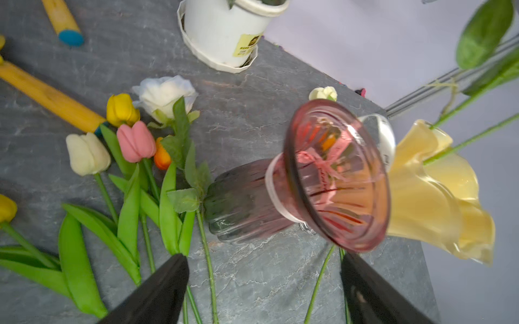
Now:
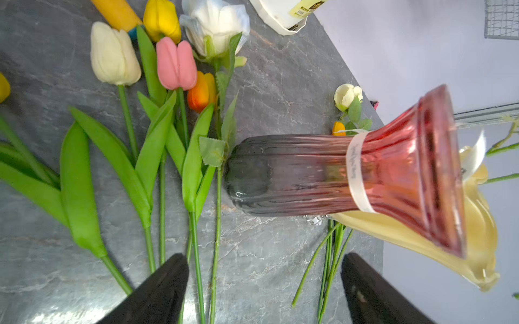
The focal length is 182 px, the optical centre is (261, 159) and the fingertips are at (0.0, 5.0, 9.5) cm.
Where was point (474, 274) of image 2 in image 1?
[449, 250]
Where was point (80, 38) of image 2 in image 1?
[63, 149]
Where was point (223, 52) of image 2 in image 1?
[174, 116]
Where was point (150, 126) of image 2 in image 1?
[124, 197]
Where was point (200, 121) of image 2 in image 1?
[165, 179]
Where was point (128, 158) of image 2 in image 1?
[110, 229]
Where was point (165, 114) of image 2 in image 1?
[132, 184]
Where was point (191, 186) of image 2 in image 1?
[171, 236]
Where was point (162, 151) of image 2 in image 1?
[138, 215]
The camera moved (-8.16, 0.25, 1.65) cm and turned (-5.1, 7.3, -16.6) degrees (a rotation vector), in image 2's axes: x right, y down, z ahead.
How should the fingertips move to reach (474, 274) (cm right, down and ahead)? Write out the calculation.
In image 1: (449, 250)
Lens distortion: small
Without the rotation = (449, 250) rotated by (5.1, -7.3, 16.6) degrees = (374, 262)
Parallax in x = 374 - 474 = -100 px
Pixels from centre = 374 - 261 = 113 px
Depth = (focal length × move right - pixels from centre × move ahead) / parallax = (182 × (-8.16) - 113 × 1.65) / (-100) = (-1485.12 - 186.45) / (-100) = -1671.57 / (-100) = 16.7 cm
Right of the camera ≈ 19.6 cm
Down from the camera ≈ 9.9 cm
From the fingertips = (right, down, depth) - fingertips = (19.6, 9.9, 16.7) - (0.0, 5.0, 9.5) = (19.6, 4.9, 7.2) cm
Between the fingers? no
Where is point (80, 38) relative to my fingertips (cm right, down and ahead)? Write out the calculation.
In image 1: (63, 149)
Lens distortion: small
Without the rotation = (63, 149) rotated by (5.1, -7.3, 16.6) degrees = (14, 58)
Parallax in x = 14 - 80 = -66 px
Pixels from centre = 14 - 261 = -247 px
Depth = (focal length × move right - pixels from centre × move ahead) / parallax = (182 × (-8.16) - (-247) × 1.65) / (-66) = (-1485.12 - (-407.55)) / (-66) = -1077.57 / (-66) = 16.3 cm
Right of the camera ≈ -16.3 cm
Down from the camera ≈ -10.1 cm
From the fingertips = (right, down, depth) - fingertips = (-16.3, -10.1, 16.3) - (0.0, 5.0, 9.5) = (-16.3, -15.1, 6.8) cm
Between the fingers? no
